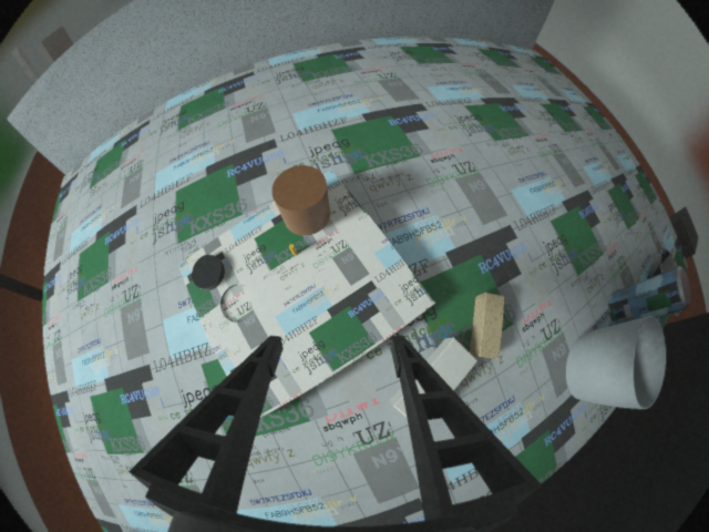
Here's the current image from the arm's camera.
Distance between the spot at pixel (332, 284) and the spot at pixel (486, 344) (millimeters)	155
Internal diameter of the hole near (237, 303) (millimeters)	36
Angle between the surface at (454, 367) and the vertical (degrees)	90
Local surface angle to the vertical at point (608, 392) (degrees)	2
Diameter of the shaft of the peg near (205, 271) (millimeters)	35
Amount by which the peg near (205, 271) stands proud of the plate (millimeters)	8
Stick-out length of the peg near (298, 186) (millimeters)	48
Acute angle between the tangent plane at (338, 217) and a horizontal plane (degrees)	0
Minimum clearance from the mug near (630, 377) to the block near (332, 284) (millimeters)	200
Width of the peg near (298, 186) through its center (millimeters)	47
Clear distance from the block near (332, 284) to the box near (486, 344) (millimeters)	52
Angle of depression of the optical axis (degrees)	72
